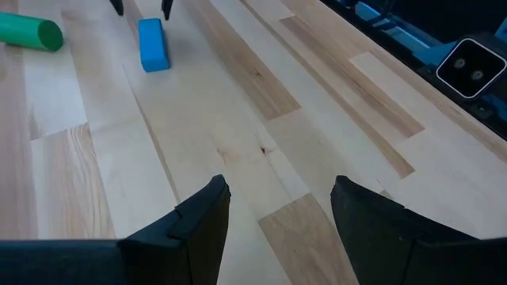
What is the fingertip distance to the green cylinder, in cm?
Answer:
29.9 cm.
